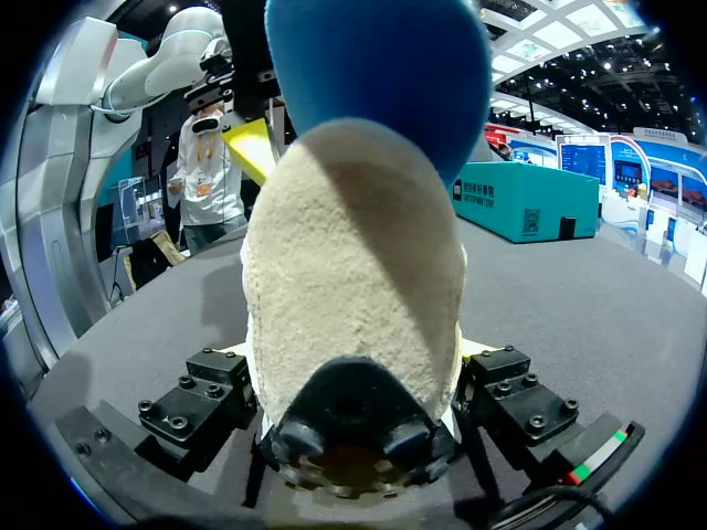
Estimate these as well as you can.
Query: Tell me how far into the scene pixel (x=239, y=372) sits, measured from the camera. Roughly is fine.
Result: Its depth is about 7 centimetres.
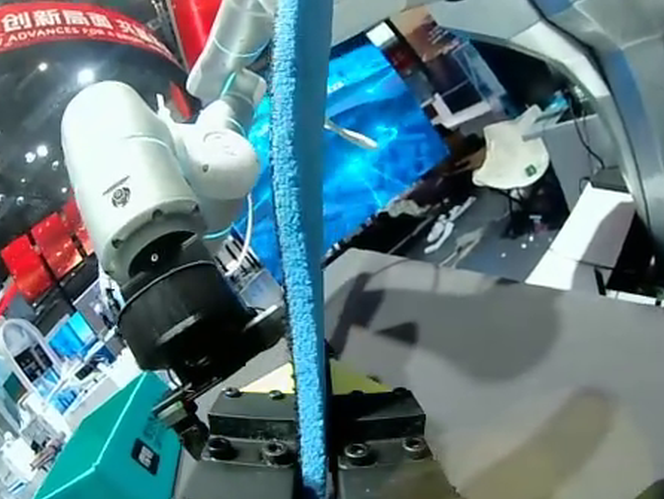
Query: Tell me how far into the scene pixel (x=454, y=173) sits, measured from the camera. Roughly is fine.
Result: Its depth is about 335 centimetres.
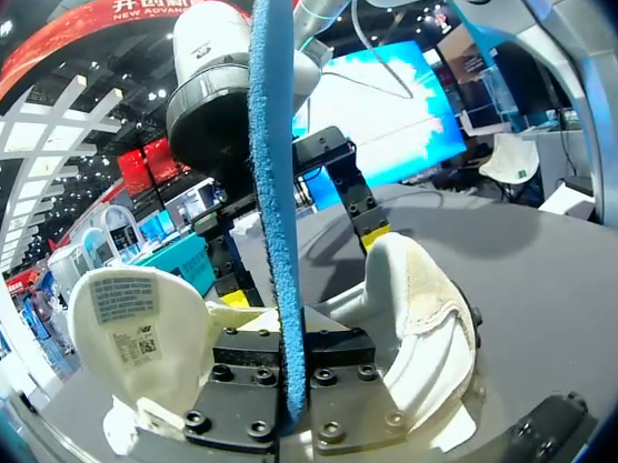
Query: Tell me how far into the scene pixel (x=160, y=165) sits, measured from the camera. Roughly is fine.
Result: Its depth is about 555 centimetres.
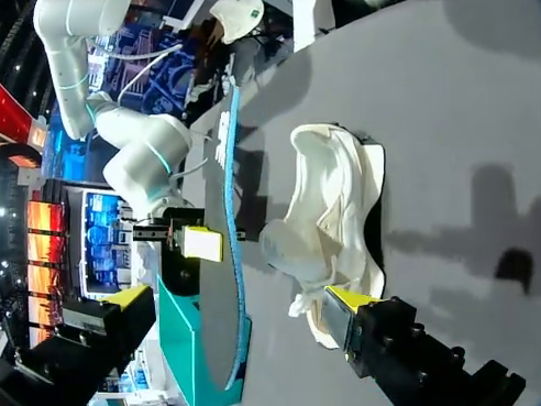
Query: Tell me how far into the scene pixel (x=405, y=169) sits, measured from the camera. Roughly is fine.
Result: Its depth is about 26 centimetres.
